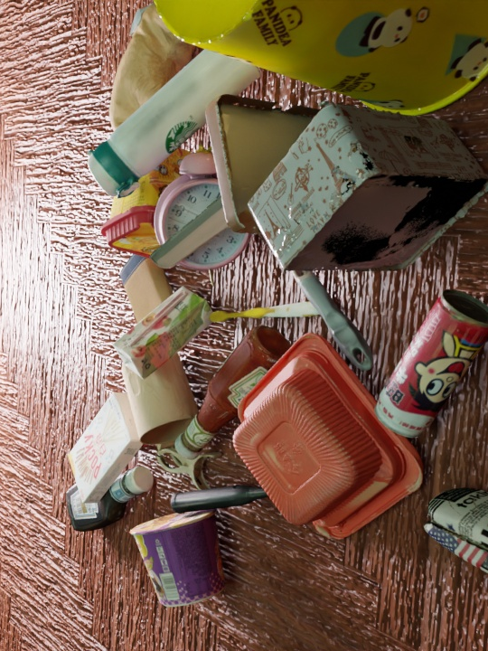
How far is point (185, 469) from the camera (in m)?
1.05
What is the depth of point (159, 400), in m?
1.05
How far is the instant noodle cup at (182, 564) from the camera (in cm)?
102.7
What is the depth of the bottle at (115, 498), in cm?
122.0
